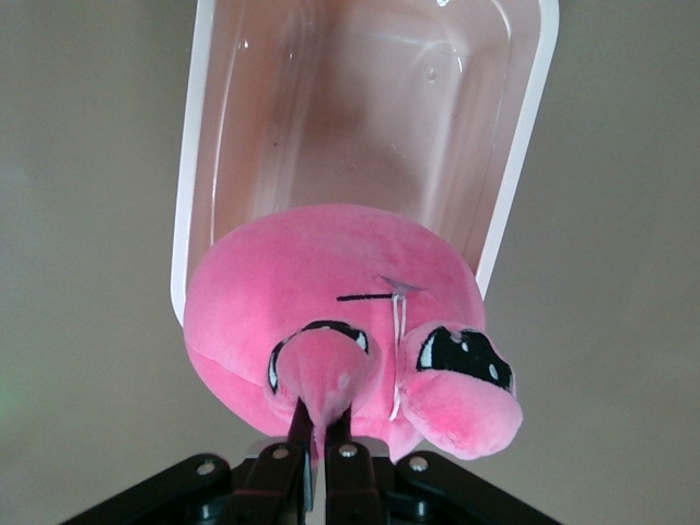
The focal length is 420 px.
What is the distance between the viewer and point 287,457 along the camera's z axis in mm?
115

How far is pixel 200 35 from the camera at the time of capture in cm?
28.3

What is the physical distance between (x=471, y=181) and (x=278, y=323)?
262 mm

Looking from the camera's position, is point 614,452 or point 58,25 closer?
point 58,25

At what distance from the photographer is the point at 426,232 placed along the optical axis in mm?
223

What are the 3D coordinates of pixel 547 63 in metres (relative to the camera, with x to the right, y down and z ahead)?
(0.130, -0.133, 0.279)

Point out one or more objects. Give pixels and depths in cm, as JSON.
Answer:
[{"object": "toy", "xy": [328, 294], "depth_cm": 19.1}]

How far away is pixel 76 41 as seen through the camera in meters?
0.41

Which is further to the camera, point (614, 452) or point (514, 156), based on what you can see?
point (614, 452)

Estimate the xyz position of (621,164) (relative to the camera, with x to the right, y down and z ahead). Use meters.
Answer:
(0.274, -0.101, 0.427)

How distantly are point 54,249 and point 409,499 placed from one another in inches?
19.74

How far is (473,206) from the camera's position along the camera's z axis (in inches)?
14.10

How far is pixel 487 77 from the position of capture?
0.39 m

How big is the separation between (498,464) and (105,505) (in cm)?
51.7

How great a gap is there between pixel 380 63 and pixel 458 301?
29.2 cm

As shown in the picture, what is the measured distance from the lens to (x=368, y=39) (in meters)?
0.40

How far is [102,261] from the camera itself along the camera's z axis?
1.525 feet

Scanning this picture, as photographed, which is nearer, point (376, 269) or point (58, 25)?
point (376, 269)
